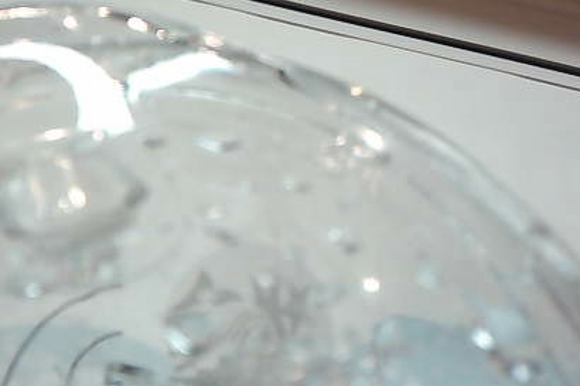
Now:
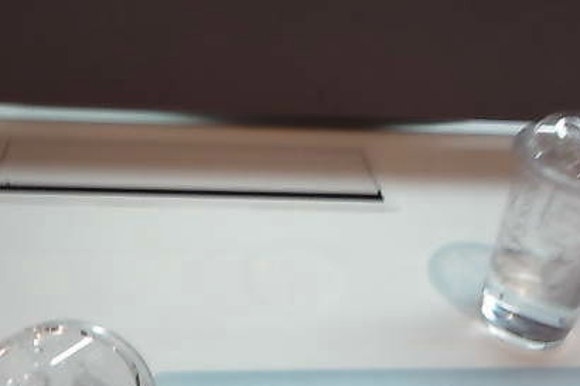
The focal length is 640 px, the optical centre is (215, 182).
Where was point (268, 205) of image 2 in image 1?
[545, 81]
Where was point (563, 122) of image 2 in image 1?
out of view
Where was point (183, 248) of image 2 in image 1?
[402, 108]
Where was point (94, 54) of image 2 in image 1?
out of view
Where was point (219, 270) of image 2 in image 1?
[474, 158]
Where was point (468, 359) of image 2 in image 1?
out of view
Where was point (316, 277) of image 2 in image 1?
out of view
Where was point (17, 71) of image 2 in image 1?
out of view
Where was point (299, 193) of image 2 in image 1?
out of view
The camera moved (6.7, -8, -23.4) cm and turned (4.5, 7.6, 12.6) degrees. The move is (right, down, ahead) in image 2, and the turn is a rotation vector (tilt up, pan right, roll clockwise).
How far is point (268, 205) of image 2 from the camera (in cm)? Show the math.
In image 1: (545, 81)
Lens distortion: small
Without the rotation = (545, 81) rotated by (-4.5, -7.6, -12.6) degrees = (419, 80)
Parallax in x = 419 - 268 = 151 px
Pixels from centre = 419 - 215 = 204 px
Depth = (focal length * move right - pixels from centre * move ahead) / parallax = (640 * 6.7 - 204 * (-23.4)) / 151 = (4288 - (-4773.6)) / 151 = 9061.6 / 151 = 60.0 cm
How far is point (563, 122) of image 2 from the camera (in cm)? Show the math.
In image 1: out of view, so can't triangulate
Estimated depth: about 44.6 cm
